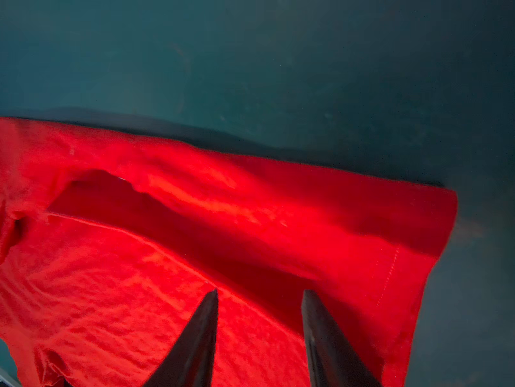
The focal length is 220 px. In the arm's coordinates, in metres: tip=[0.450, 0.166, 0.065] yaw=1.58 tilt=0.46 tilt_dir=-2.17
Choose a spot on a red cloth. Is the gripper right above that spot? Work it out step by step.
Red cloth: pixel (102, 224)
Spot straight below the gripper: (282, 254)
Offset right in the picture: about -0.137 m
Offset up in the picture: about 0.007 m
Picture right, in the arm's axes = (cos(yaw), sin(yaw)) = (cos(1.58), sin(1.58)) = (-0.009, 1.000)
Picture up, in the arm's axes = (-sin(yaw), cos(yaw)) = (-1.000, -0.009)
Move = offset right * picture right + offset up * picture up = -0.137 * (-0.009, 1.000) + 0.007 * (-1.000, -0.009) = (-0.006, -0.137) m
Target = tip + move = (0.450, 0.166) + (-0.006, -0.137) = (0.444, 0.029) m
Distance to move = sqrt((-0.006)^2 + (-0.137)^2) = 0.137 m
Lined up (within 0.02 m)? 0.137 >= 0.02, so no
